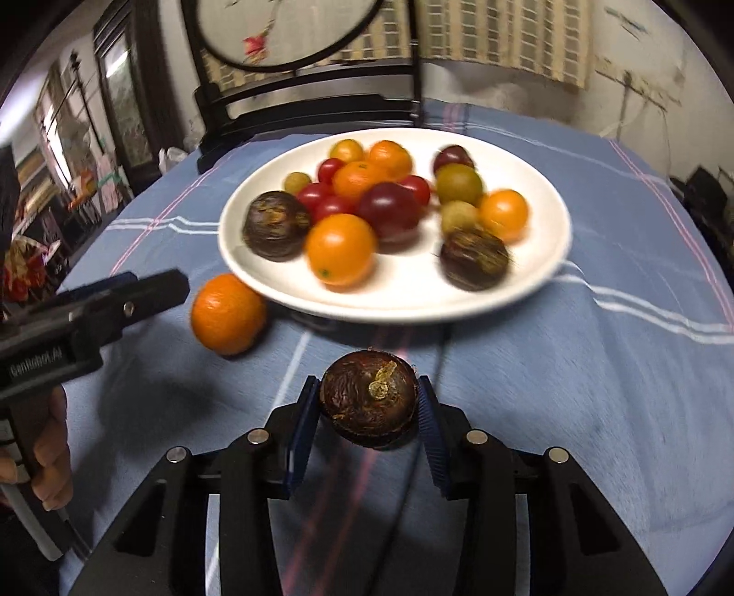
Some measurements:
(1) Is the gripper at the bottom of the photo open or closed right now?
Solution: It is closed around a dark brown, wrinkled round fruit.
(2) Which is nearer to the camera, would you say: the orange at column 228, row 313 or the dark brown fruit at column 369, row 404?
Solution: The dark brown fruit
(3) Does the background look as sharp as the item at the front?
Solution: No, the background is blurrier
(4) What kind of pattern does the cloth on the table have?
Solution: White and pink stripes on blue
